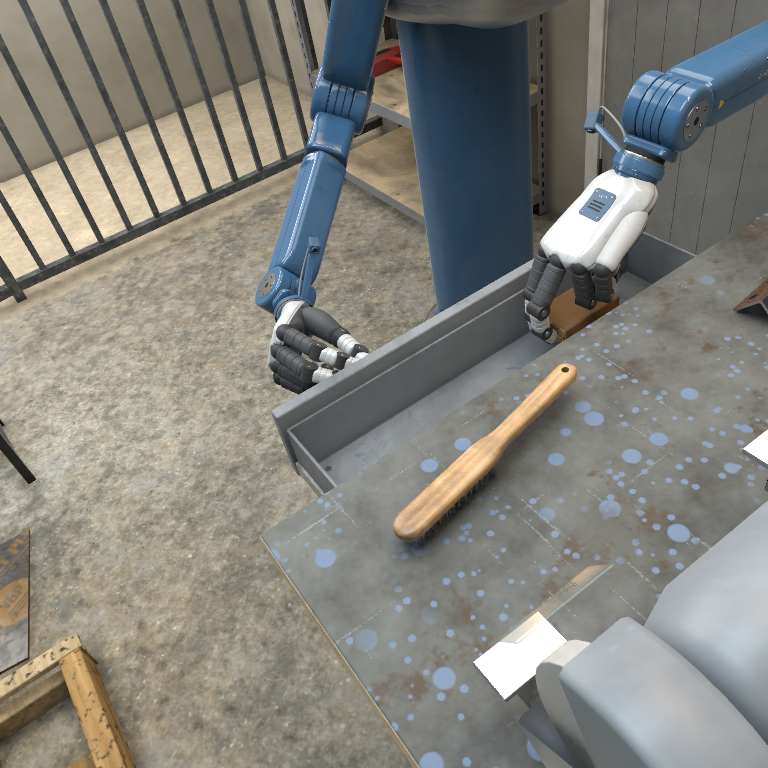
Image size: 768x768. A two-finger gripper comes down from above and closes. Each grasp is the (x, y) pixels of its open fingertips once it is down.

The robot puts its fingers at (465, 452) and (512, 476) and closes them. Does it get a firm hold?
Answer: Yes

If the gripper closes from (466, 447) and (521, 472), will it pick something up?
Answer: Yes

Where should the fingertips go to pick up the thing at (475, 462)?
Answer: [[469, 441], [523, 479]]

